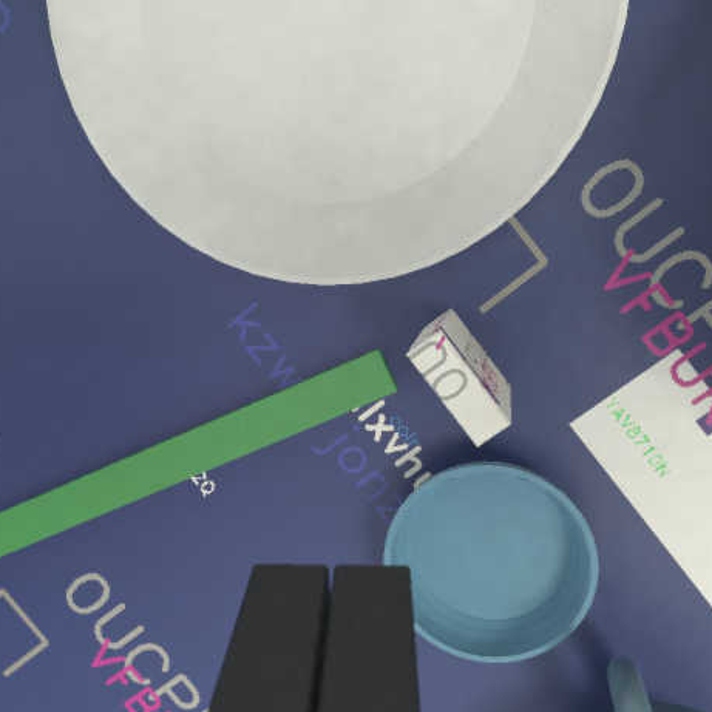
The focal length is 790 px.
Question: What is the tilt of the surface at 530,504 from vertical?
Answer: about 90°

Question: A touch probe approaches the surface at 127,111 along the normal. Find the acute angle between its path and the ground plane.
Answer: about 65°

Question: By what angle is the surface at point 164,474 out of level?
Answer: about 0°

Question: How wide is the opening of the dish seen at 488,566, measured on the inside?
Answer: about 7 centimeters

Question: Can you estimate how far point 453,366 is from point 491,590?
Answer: about 11 centimeters

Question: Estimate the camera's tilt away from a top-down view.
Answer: about 15°

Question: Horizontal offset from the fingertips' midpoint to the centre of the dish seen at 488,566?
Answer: about 7 centimeters

